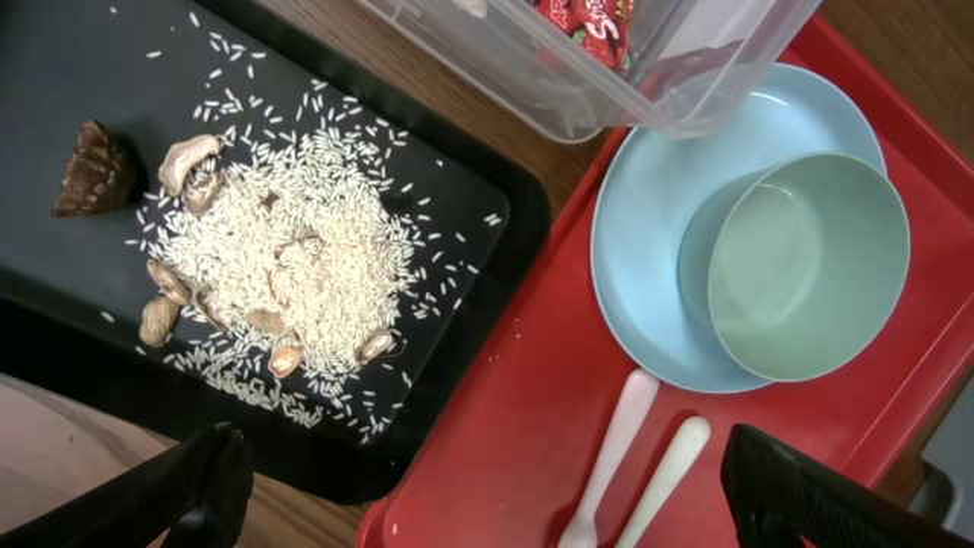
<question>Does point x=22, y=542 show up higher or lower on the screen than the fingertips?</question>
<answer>lower</answer>
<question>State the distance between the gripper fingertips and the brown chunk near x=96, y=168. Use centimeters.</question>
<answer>21.4</answer>
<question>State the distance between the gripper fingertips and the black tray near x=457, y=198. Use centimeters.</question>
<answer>18.2</answer>
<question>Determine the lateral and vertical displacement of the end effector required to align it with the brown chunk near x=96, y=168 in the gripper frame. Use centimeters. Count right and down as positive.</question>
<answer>[-16.5, -2.2]</answer>
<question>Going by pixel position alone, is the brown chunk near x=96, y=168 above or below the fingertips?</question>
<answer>above</answer>
